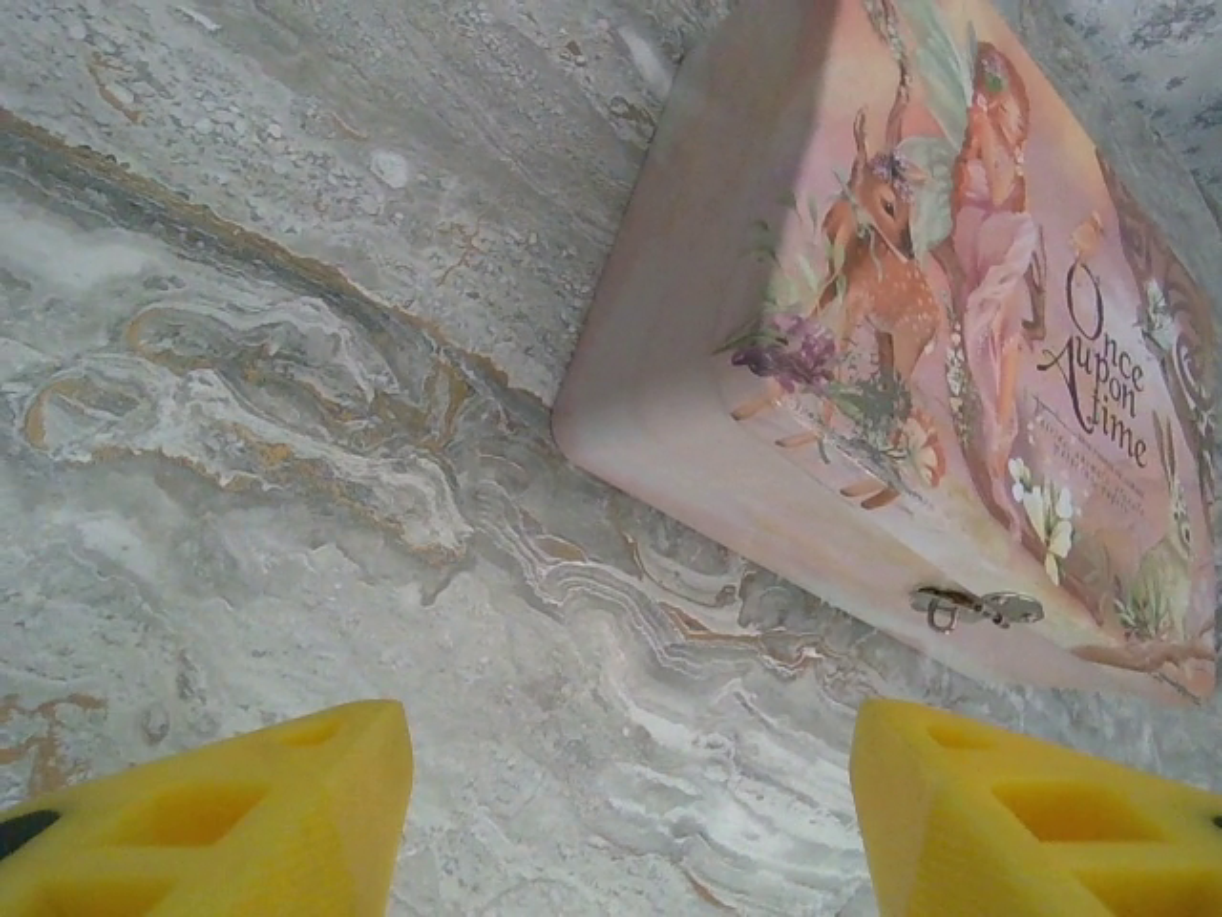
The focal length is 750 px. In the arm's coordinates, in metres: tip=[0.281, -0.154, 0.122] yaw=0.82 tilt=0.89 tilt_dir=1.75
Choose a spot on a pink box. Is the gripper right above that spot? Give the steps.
Pink box: pixel (898, 348)
Where the gripper would land: (359, 687)
Error right in the picture ≈ 0.093 m
Error up in the picture ≈ 0.079 m
Picture right, in the arm's axes = (cos(yaw), sin(yaw)) = (cos(0.82), sin(0.82)) = (0.682, 0.731)
Picture up, in the arm's axes = (-sin(yaw), cos(yaw)) = (-0.731, 0.682)
Move = error right × picture right + error up × picture up = 0.093 × (0.682, 0.731) + 0.079 × (-0.731, 0.682) = (0.006, 0.122) m
New position = tip + move = (0.281, -0.154) + (0.006, 0.122) = (0.287, -0.032) m
Length of the move = √(0.006² + 0.122²) = 0.122 m
Lined up (within 0.02 m)? 0.122 ≥ 0.02, so no
